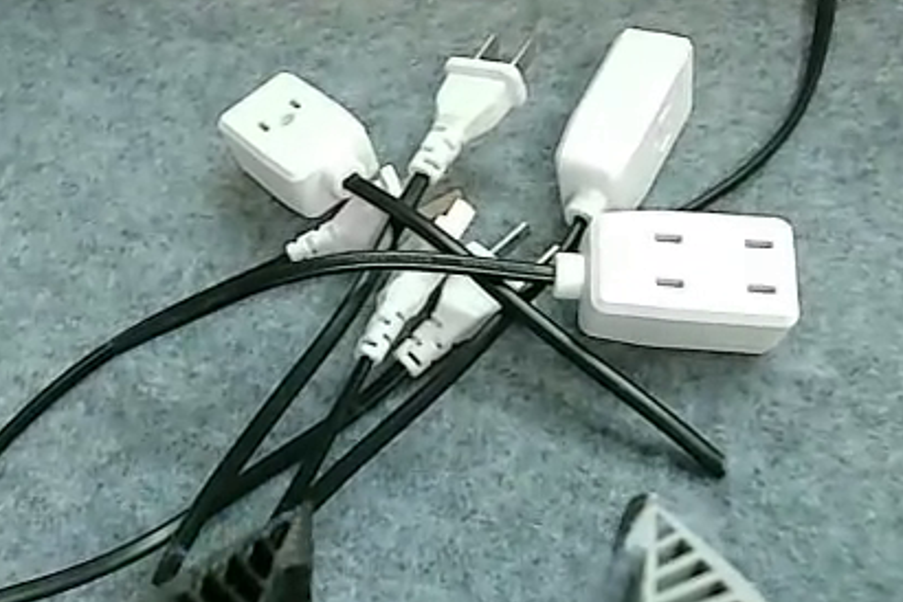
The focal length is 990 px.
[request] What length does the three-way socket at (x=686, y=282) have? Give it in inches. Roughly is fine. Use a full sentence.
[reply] At full length, the three-way socket at (x=686, y=282) measures close to 2 inches.
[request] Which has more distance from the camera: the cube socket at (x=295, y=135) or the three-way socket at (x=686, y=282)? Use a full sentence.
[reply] Comparing the three-way socket at (x=686, y=282) with the cube socket at (x=295, y=135), the object at greater depth is the cube socket.
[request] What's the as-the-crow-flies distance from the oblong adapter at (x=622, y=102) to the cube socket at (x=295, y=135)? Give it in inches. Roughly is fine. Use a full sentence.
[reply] Going straight from the oblong adapter at (x=622, y=102) to the cube socket at (x=295, y=135) covers 4 inches.
